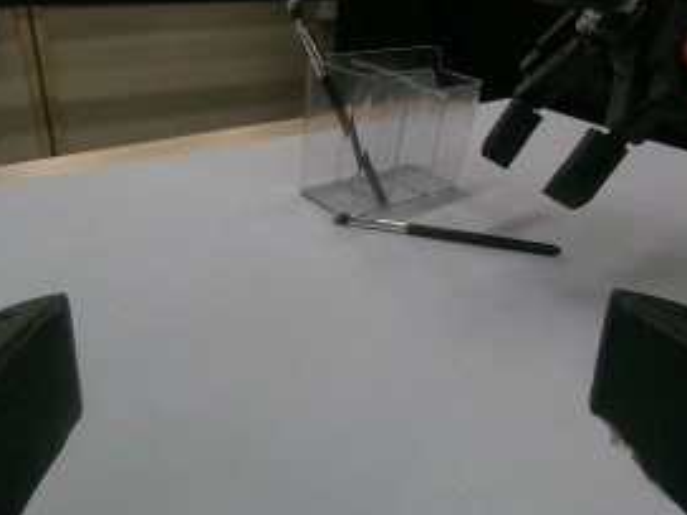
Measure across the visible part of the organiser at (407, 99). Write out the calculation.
True size: about 12.2 cm
Opposite edges: (390, 49), (390, 205)
Size in pixels = 205 - 49 = 156 px
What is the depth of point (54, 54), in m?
1.374
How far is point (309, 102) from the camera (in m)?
0.383
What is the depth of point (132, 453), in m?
0.211
